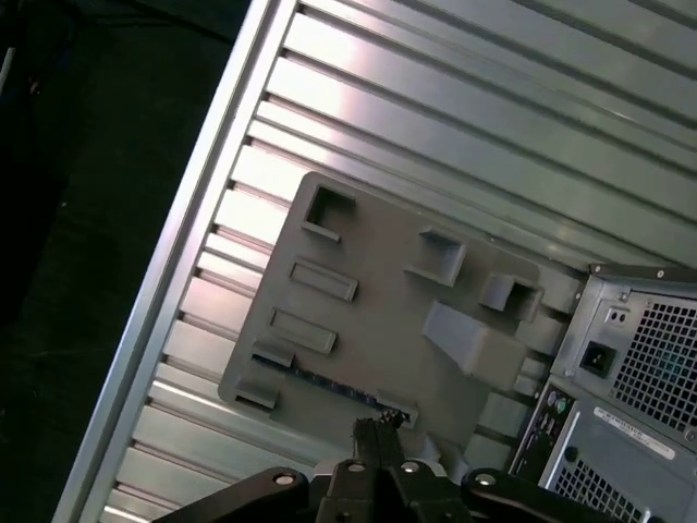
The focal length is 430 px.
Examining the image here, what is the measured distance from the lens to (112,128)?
3.733ft

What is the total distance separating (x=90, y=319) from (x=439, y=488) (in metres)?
1.267

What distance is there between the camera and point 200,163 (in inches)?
14.20

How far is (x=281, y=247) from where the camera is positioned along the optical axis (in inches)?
14.12

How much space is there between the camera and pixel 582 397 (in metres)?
0.317

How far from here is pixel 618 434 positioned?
0.889 feet

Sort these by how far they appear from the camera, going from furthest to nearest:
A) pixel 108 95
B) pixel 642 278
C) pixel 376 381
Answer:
pixel 108 95 > pixel 376 381 > pixel 642 278

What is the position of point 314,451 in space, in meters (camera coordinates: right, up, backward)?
(-0.028, -0.159, -0.372)

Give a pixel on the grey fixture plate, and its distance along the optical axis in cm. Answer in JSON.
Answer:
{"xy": [365, 288], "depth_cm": 36.1}

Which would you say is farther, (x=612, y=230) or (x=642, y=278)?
(x=612, y=230)

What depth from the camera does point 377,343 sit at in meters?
0.363

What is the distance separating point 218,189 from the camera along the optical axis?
0.363m

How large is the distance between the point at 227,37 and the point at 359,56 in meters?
0.947

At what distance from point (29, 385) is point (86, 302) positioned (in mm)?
273

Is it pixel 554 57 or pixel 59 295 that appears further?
pixel 59 295

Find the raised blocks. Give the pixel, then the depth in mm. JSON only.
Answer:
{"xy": [471, 339], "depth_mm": 238}

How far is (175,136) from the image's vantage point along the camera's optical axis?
1.140m

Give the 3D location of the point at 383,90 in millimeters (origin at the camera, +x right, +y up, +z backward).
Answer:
(31, 149, -363)

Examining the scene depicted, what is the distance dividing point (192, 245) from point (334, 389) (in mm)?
169
